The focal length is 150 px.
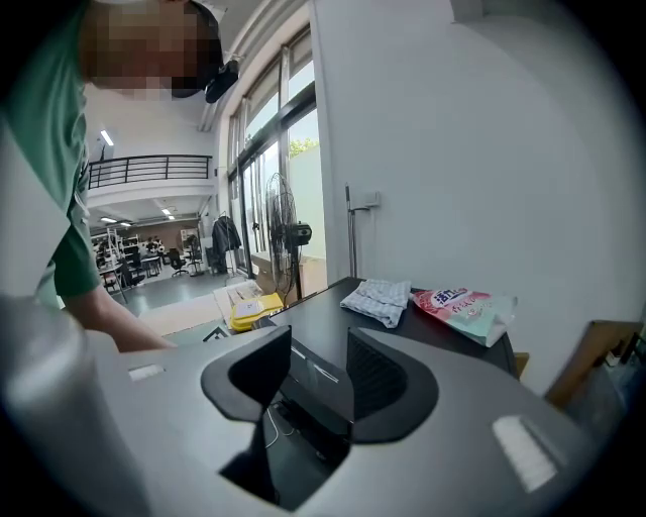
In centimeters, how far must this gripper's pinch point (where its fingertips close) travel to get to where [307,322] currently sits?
30.6

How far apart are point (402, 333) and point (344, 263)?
0.72 metres

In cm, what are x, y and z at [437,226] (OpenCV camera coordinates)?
(55.0, -12.2, 61.1)

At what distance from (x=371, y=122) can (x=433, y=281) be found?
0.94m

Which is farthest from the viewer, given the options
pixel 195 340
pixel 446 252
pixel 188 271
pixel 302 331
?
pixel 188 271

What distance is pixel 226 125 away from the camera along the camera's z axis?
284.2cm

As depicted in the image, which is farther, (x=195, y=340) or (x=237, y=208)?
(x=237, y=208)

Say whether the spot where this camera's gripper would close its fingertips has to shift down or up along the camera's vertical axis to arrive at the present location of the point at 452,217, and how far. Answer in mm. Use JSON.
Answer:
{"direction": "up", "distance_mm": 211}

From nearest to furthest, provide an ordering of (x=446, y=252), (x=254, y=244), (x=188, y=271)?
(x=446, y=252) < (x=254, y=244) < (x=188, y=271)

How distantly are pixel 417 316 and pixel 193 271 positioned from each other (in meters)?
5.62

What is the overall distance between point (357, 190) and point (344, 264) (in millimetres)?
478

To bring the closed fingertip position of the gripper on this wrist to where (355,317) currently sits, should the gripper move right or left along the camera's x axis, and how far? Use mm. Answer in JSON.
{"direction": "right", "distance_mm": 101}

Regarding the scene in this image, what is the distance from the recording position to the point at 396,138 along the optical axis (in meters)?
0.64

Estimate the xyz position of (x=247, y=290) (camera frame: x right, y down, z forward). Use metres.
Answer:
(-0.795, 0.412, 1.548)

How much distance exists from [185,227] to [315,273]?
5.31 metres

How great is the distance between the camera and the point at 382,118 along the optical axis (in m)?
0.65

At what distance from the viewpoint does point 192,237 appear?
4.11 metres

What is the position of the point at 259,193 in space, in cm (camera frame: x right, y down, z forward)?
(-98.2, -95.9, 228.3)

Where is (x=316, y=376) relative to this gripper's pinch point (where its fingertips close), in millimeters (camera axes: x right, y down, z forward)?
(0, 158, 112)

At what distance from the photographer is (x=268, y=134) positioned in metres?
1.78

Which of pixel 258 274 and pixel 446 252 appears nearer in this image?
pixel 446 252

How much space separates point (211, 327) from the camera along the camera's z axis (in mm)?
1534

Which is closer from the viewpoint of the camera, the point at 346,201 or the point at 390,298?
the point at 390,298

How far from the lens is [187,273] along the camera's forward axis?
13.046 ft

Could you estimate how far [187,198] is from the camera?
3454 millimetres

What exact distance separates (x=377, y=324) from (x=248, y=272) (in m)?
3.21

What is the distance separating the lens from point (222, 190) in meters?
3.14
